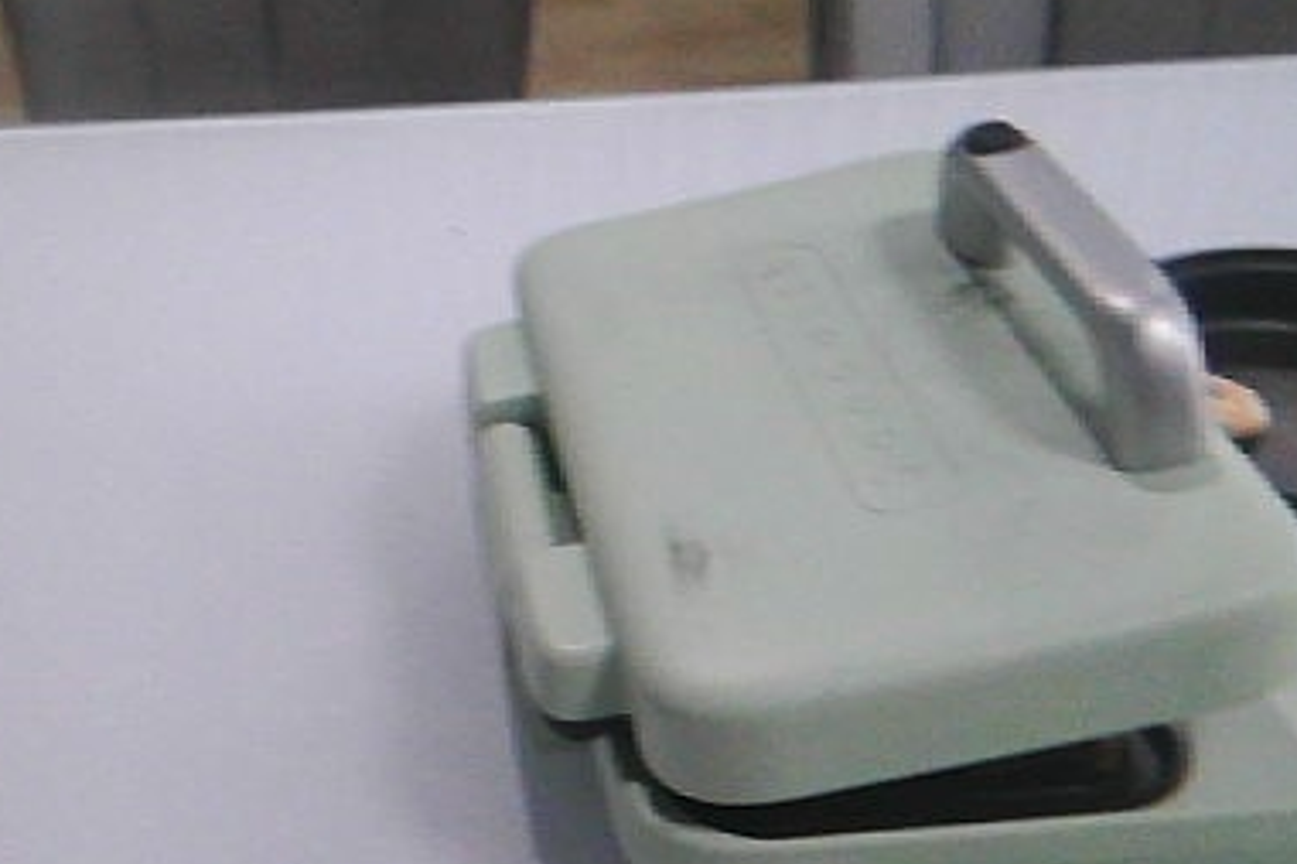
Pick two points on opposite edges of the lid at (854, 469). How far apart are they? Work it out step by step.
Real span: about 15.7 cm
Endpoints: (579, 527), (1204, 397)
Apparent span = sqrt((1204 - 579)^2 + (527 - 397)^2) = 638 px
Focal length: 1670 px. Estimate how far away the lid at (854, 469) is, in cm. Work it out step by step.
Depth = focal length * real span / apparent span = 1670 * 15.7 / 638 = 41.1 cm
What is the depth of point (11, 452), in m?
0.652
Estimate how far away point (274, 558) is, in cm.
59.8
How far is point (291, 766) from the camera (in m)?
0.515
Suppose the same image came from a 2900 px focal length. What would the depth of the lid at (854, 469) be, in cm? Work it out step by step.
Depth = focal length * real span / apparent span = 2900 * 15.7 / 638 = 71.4 cm
